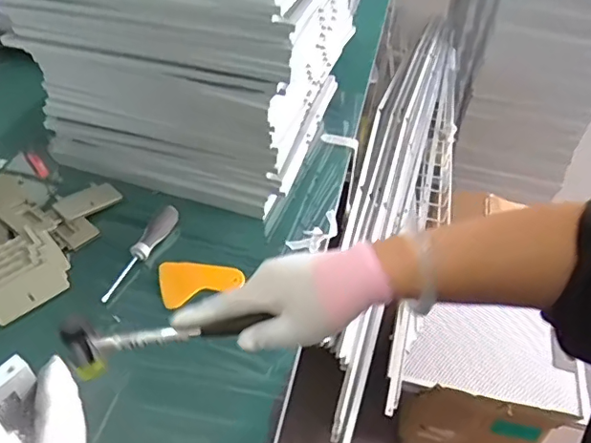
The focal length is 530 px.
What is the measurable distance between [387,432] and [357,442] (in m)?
0.077

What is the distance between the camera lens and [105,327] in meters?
0.616

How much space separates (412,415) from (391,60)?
89.9 centimetres

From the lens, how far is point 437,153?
46.48 inches

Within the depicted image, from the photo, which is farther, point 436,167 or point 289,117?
point 436,167

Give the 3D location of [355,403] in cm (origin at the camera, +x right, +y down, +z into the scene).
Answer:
(8.7, 26.5, 77.4)

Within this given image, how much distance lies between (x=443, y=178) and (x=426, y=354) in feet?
1.381

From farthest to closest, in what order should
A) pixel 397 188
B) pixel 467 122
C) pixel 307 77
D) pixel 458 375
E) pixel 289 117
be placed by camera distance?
pixel 467 122
pixel 397 188
pixel 458 375
pixel 289 117
pixel 307 77

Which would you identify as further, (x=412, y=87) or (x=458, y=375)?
(x=412, y=87)

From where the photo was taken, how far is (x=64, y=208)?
0.723 m

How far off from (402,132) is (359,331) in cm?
53.3

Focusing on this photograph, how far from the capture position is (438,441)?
105.2 centimetres

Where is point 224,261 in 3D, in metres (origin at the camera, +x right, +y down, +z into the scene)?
(-0.111, 0.062, 0.832)

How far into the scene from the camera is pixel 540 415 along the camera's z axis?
855 millimetres

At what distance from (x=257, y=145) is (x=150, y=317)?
0.243 metres

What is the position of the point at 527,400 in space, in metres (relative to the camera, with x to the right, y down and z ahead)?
(0.365, 0.282, 0.840)

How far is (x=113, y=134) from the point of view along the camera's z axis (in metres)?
0.735

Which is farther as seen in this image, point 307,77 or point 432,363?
point 432,363

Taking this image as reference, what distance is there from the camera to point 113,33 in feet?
1.926

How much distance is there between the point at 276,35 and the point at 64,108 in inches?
14.22

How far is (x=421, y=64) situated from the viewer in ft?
4.549

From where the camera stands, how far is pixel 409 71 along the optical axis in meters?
1.357

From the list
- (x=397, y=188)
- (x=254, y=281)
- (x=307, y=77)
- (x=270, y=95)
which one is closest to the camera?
(x=254, y=281)
